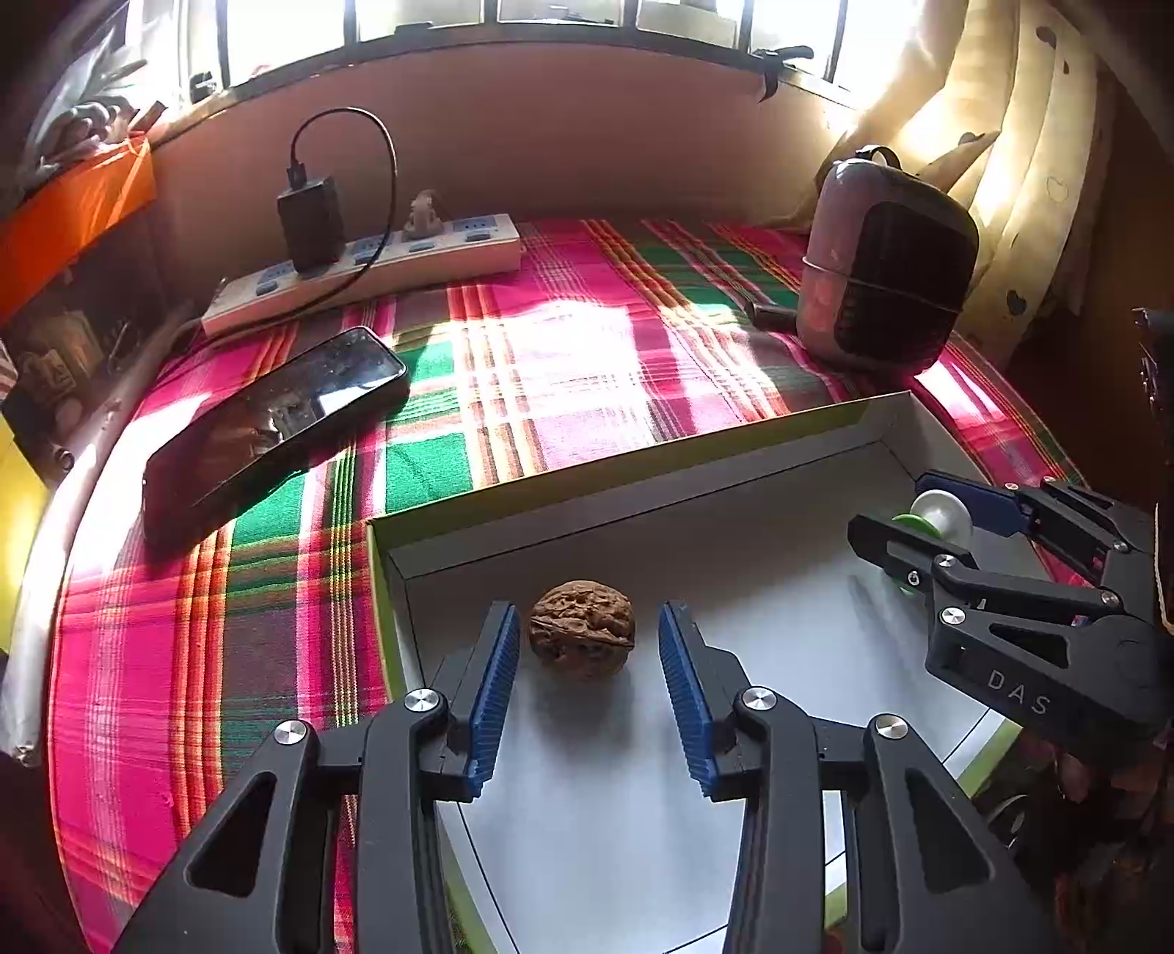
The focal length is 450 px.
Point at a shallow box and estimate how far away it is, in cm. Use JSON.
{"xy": [630, 481], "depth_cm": 14.8}
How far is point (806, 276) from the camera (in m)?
0.22
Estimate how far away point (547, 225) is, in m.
0.36
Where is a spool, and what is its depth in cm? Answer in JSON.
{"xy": [934, 517], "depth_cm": 13.6}
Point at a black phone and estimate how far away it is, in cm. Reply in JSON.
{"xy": [271, 425], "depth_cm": 17.5}
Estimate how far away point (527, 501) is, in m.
0.14
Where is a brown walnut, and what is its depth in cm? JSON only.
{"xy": [582, 629], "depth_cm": 11.4}
